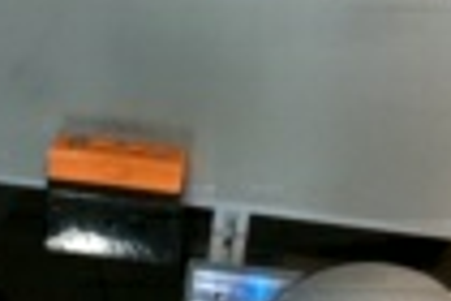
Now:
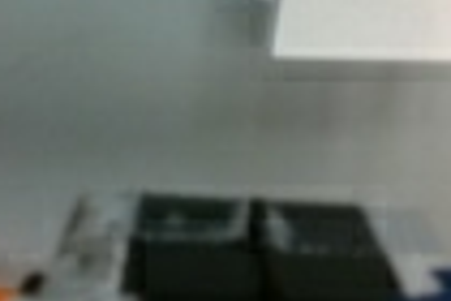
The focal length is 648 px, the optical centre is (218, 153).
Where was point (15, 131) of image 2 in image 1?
[168, 37]
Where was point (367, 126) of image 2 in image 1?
[383, 33]
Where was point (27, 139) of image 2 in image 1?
[175, 43]
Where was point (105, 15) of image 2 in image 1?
out of view
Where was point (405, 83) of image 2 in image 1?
[407, 4]
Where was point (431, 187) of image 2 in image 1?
[426, 74]
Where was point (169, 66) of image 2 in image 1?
out of view
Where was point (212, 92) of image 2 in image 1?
[286, 11]
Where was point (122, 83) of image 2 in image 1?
[232, 6]
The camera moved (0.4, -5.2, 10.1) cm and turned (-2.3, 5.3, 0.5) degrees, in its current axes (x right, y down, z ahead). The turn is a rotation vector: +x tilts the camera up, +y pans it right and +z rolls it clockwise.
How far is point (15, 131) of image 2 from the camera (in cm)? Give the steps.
In image 1: (168, 37)
Lens distortion: small
Corrected for the turn = (168, 37) rotated by (2.3, -5.3, -0.5) degrees = (105, 9)
Disparity in y = 9 - 131 = -122 px
Pixels from centre = 9 - 153 = -144 px
Depth = (focal length * move down - pixels from centre * move ahead) / disparity = (648 * (-5.2) - (-144) * 10.1) / (-122) = (-3369.6 - (-1454.4)) / (-122) = -1915.2 / (-122) = 15.7 cm
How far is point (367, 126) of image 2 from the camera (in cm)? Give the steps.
In image 1: (383, 33)
Lens distortion: small
Corrected for the turn = (383, 33) rotated by (2.3, -5.3, -0.5) degrees = (320, 7)
Disparity in y = 7 - 126 = -119 px
Pixels from centre = 7 - 153 = -146 px
Depth = (focal length * move down - pixels from centre * move ahead) / disparity = (648 * (-5.2) - (-146) * 10.1) / (-119) = (-3369.6 - (-1474.6)) / (-119) = -1895 / (-119) = 15.9 cm
